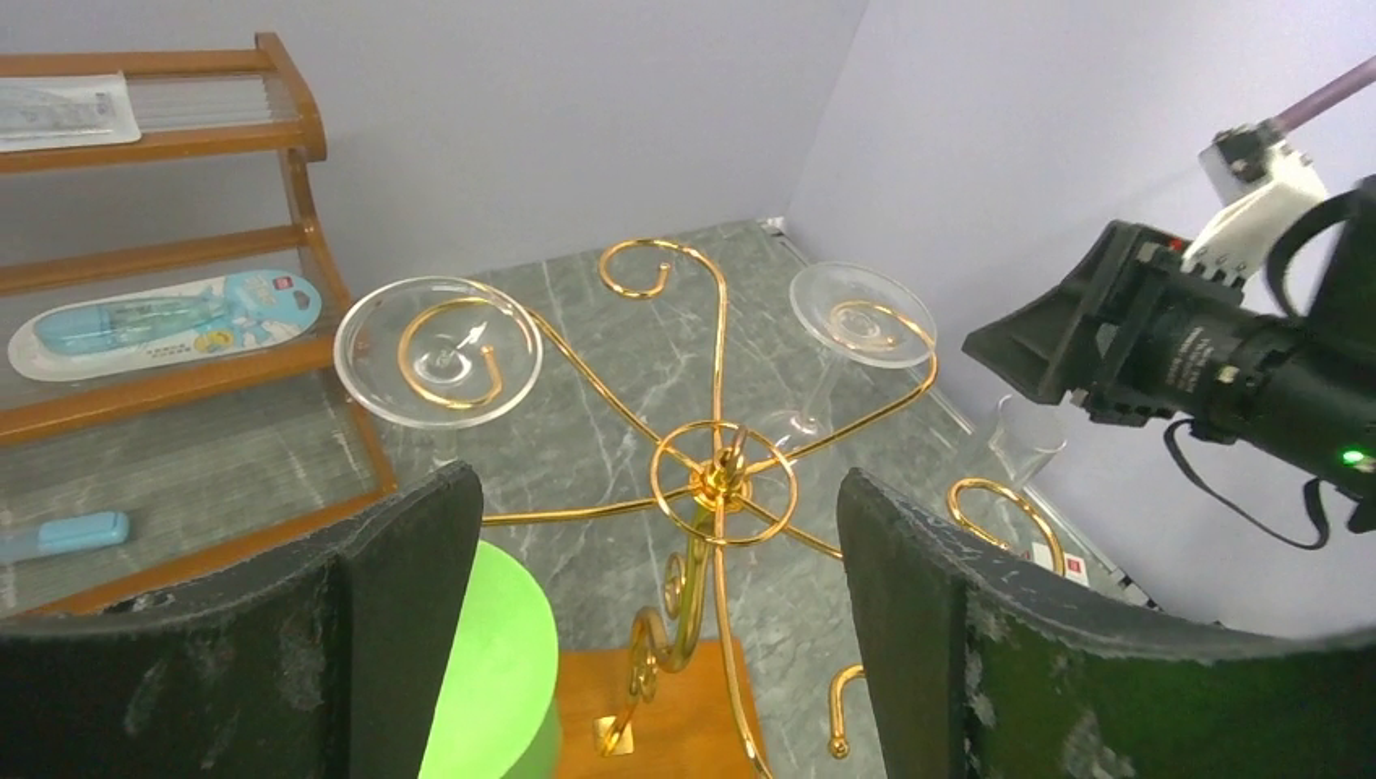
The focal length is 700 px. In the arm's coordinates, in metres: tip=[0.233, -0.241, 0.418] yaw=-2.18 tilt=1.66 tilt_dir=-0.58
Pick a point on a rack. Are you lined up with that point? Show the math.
Rack: pixel (221, 101)
Going straight down, the gripper lands: below the picture
Gap right in the picture: about -0.248 m
Gap up in the picture: about 0.306 m
Picture right, in the arm's axes = (cos(yaw), sin(yaw)) = (cos(-2.18), sin(-2.18)) = (-0.572, -0.820)
Picture up, in the arm's axes = (-sin(yaw), cos(yaw)) = (0.820, -0.572)
Move = gap right * picture right + gap up * picture up = -0.248 * (-0.572, -0.820) + 0.306 * (0.820, -0.572) = (0.393, 0.028) m
Target = tip + move = (0.233, -0.241) + (0.393, 0.028) = (0.626, -0.213) m
Distance to move = sqrt(0.393^2 + 0.028^2) = 0.394 m
Lined up (within 0.02 m)? 0.394 >= 0.02, so no
